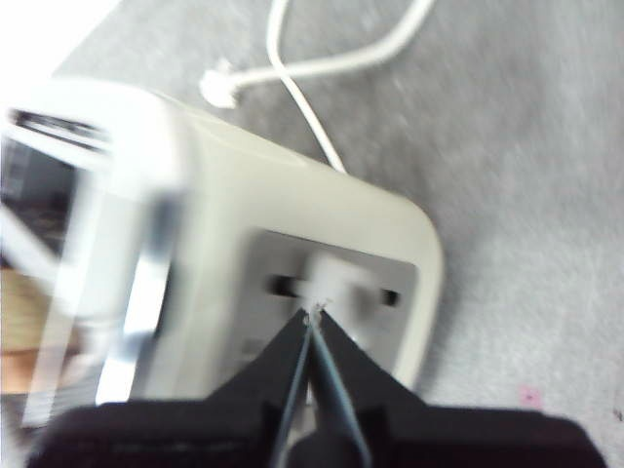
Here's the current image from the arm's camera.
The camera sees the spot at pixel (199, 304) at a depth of 5 inches.
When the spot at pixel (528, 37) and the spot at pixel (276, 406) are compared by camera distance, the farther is the spot at pixel (528, 37).
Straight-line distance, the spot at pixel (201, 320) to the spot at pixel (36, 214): 6 inches.
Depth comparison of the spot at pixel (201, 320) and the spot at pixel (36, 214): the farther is the spot at pixel (36, 214).
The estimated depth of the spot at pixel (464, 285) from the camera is 10 inches.
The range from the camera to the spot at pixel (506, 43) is 10 inches.
